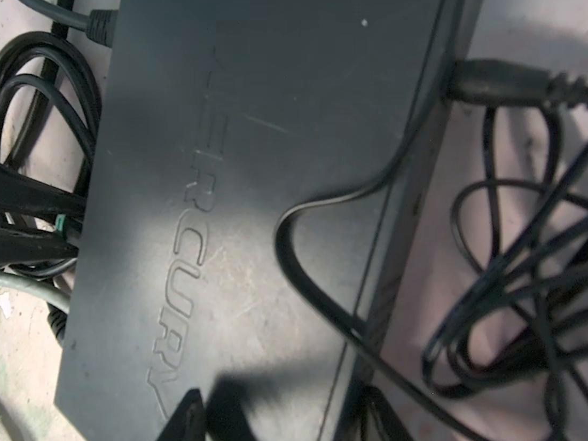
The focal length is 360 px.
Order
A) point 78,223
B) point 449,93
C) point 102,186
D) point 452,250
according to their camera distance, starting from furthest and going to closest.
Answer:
1. point 78,223
2. point 102,186
3. point 452,250
4. point 449,93

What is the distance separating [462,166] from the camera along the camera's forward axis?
0.298ft

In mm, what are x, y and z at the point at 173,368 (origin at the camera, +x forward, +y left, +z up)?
(95, 32, -36)

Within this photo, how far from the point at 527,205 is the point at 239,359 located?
0.241ft

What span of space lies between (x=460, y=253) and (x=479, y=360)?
2.4 cm

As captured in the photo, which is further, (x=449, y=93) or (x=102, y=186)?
(x=102, y=186)

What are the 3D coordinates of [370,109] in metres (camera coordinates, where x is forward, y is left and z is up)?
(0.073, -0.015, 0.021)

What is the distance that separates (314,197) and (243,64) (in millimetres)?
37

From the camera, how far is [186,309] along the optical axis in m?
0.094

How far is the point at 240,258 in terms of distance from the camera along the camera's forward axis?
0.284ft

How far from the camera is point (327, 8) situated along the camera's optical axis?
77 millimetres

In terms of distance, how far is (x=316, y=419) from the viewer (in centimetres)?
7.7

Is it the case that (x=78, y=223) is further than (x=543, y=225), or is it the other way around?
(x=78, y=223)

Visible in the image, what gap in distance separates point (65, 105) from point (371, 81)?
14.2 cm

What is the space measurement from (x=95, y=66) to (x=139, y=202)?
0.092 meters

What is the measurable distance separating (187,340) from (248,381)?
0.020 m

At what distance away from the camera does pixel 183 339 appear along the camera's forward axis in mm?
93

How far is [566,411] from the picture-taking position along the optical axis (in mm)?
84

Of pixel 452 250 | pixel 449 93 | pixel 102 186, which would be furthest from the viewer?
pixel 102 186

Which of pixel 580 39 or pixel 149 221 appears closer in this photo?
pixel 580 39

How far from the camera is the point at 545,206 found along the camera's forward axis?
3.09 inches

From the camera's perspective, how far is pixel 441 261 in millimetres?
94

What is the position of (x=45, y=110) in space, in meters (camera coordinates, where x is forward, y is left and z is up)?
(0.178, 0.129, 0.053)
